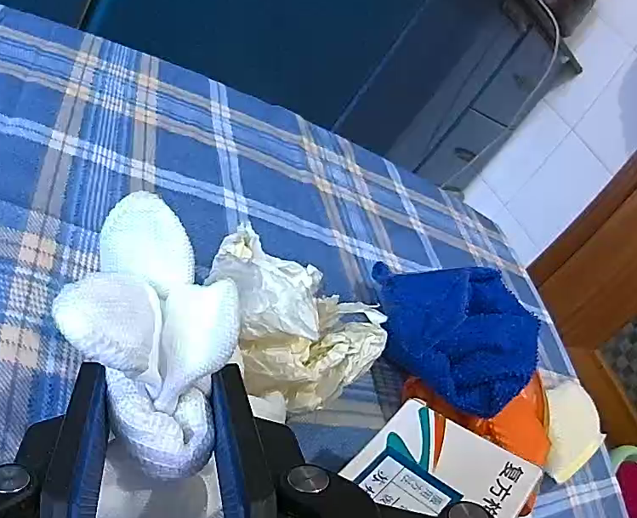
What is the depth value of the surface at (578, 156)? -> Approx. 129.7 cm.
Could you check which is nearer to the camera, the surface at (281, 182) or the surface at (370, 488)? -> The surface at (370, 488).
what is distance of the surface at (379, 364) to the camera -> Approx. 23.2 cm.
